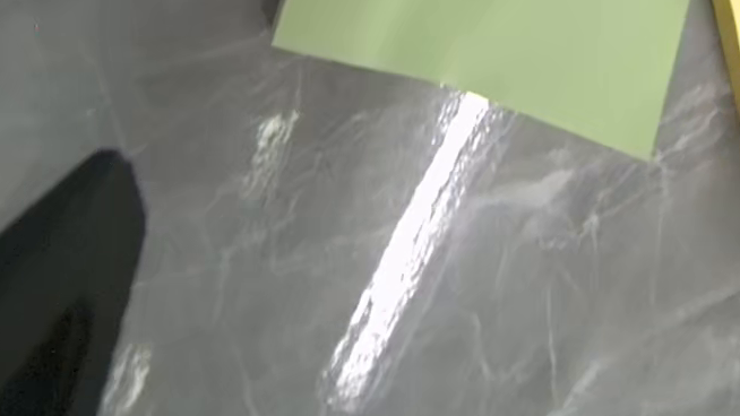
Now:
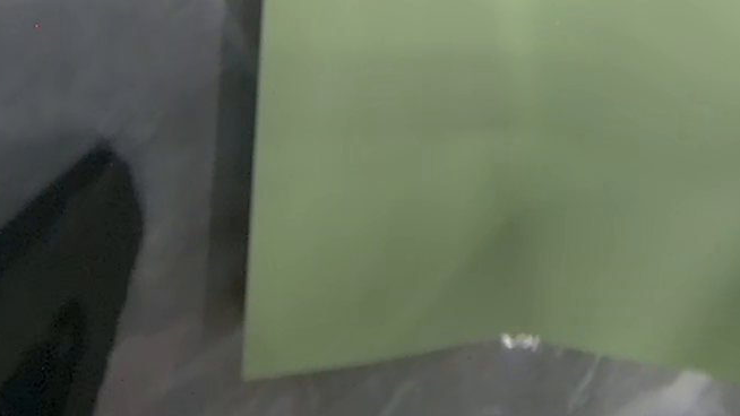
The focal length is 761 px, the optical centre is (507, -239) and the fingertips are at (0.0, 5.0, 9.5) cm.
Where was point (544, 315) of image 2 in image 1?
[470, 72]
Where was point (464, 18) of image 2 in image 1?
out of view
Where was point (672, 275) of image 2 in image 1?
[559, 66]
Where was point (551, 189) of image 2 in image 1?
out of view
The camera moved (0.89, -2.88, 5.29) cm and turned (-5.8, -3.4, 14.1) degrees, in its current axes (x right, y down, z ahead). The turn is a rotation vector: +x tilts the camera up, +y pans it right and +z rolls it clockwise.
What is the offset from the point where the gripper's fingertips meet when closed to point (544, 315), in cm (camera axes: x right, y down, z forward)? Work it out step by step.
Match in image 1: (470, 72)
Lens distortion: small
Without the rotation = (470, 72) rotated by (5.8, 3.4, -14.1) degrees = (580, -19)
Parallax in y = -19 − 315 = -334 px
Pixels from centre = -19 − (-239) = 220 px
Depth = (focal length × move down − pixels from centre × move ahead) / parallax = (761 × (-2.88) − 220 × 5.29) / (-334) = (-2191.68 − 1163.8) / (-334) = -3355.48 / (-334) = 10.0 cm
Right of the camera ≈ 0.5 cm
Down from the camera ≈ 6.8 cm
Offset = (right, down, depth) − fingertips = (0.5, 6.8, 10.0) − (0.0, 5.0, 9.5) = (0.5, 1.8, 0.5) cm
Is that point where the fingertips would close? no
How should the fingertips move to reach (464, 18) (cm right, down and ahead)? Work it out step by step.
Match in image 1: out of view, so can't triangulate
Depth by eye ≈ 10.2 cm
Right of the camera ≈ -0.6 cm
Down from the camera ≈ 3.2 cm
Offset = (right, down, depth) − fingertips = (-0.6, 3.2, 10.2) − (0.0, 5.0, 9.5) = (-0.6, -1.8, 0.7) cm
Is that point where the fingertips would close? maybe
